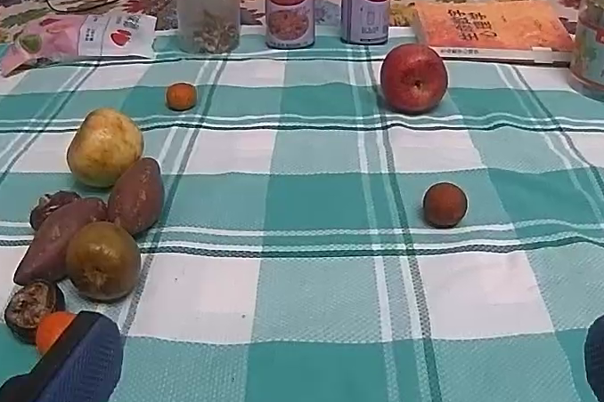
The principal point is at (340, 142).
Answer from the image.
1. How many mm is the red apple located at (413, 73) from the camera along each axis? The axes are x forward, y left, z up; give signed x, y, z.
518, -61, 81
